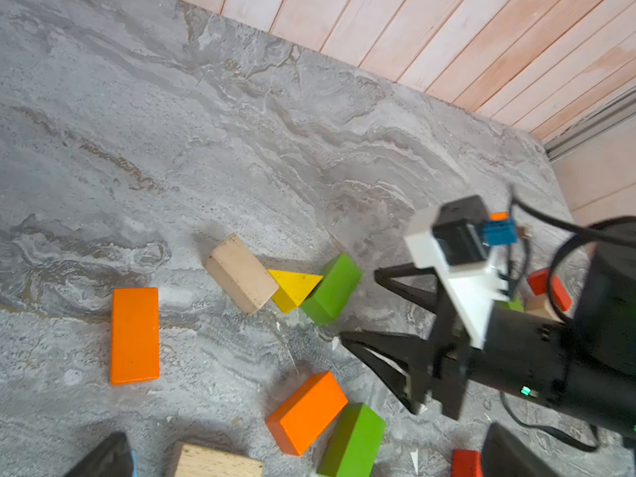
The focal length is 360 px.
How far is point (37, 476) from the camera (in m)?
0.213
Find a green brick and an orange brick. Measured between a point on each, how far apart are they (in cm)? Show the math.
Green brick: at (349, 459), depth ≈ 28.1 cm
Orange brick: at (313, 406), depth ≈ 28.1 cm
Offset across the image ≈ 4.8 cm
Depth offset = 28.1 - 28.1 = 0.0 cm
Distance = sqrt(offset across the image^2 + depth offset^2) = sqrt(4.8^2 + 0.0^2) = 4.8 cm
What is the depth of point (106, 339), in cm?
25.5
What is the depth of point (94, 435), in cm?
23.3
